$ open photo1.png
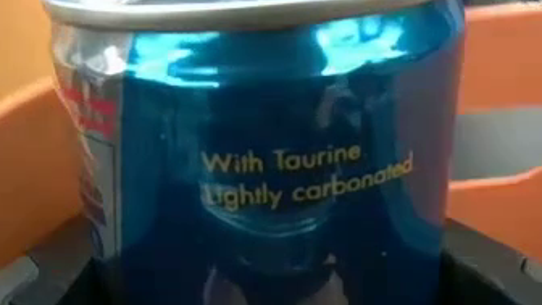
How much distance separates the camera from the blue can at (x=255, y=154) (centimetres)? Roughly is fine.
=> 6
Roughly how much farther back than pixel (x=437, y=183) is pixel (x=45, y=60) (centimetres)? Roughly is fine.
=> 12
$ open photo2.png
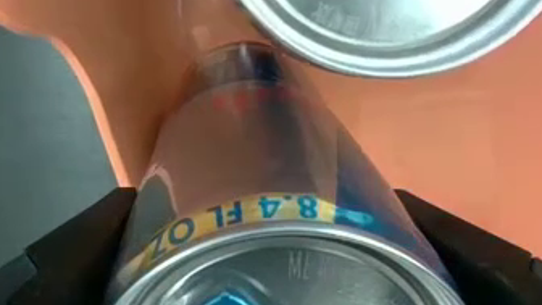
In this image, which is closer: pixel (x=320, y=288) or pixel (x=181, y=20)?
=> pixel (x=320, y=288)
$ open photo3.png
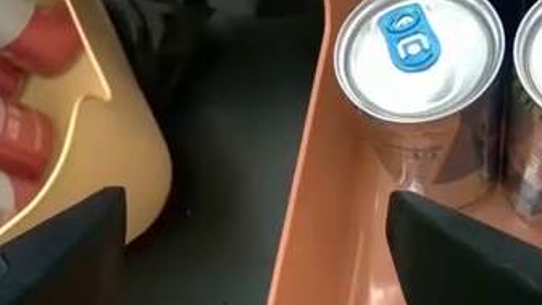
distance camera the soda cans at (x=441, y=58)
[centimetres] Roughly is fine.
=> 17
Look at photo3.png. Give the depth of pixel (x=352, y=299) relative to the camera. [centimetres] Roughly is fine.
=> 28
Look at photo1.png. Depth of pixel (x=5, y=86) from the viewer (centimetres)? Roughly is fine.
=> 18
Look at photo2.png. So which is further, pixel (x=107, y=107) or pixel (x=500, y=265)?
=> pixel (x=107, y=107)
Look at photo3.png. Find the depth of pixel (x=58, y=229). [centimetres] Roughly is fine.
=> 8
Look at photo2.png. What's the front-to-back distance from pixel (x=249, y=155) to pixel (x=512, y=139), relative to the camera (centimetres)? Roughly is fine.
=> 12
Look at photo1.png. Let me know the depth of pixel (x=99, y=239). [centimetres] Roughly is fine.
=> 7
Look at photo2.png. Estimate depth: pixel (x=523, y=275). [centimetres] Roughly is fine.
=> 7
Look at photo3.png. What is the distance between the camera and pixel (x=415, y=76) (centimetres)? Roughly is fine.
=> 17
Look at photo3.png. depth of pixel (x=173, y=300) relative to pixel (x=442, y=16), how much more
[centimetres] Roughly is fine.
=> 14
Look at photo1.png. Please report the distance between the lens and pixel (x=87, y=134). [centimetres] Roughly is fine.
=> 6
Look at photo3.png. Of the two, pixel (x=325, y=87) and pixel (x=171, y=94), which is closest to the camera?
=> pixel (x=325, y=87)
